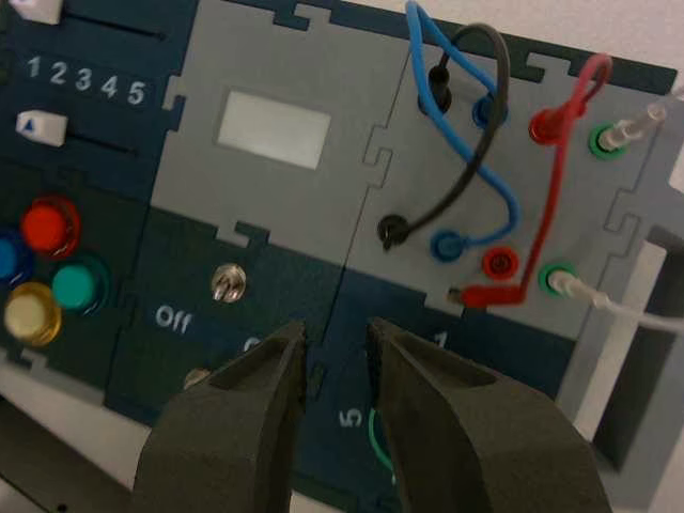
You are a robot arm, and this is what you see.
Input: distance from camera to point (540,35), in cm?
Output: 19.4 centimeters.
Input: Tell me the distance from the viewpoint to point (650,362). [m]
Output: 0.189 meters.
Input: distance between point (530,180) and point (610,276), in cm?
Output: 4.8 centimeters.
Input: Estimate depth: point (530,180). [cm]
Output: 18.6 centimeters.
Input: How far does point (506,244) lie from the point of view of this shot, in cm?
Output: 18.9 centimeters.
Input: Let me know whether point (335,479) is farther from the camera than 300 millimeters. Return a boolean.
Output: False
